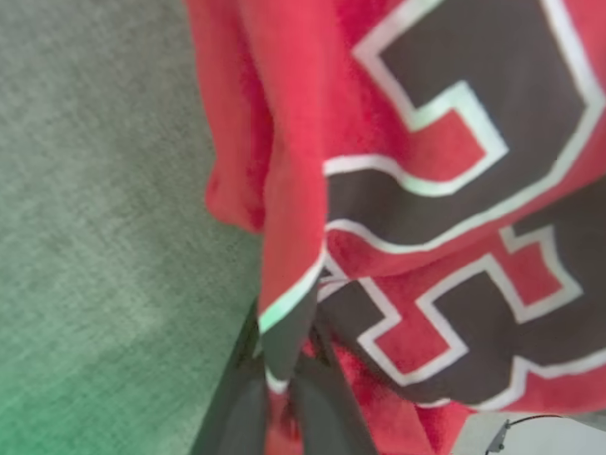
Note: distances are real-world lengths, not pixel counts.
[INFO] spatial distance point (2, 90) to point (19, 362): 0.046 m
[INFO] point (41, 443) distance to camera: 0.071 m
[INFO] distance from point (163, 322) to point (151, 100): 0.043 m
[INFO] which farther point (2, 90) or point (210, 285): Point (210, 285)
[INFO] point (99, 0) observed depth: 0.070 m
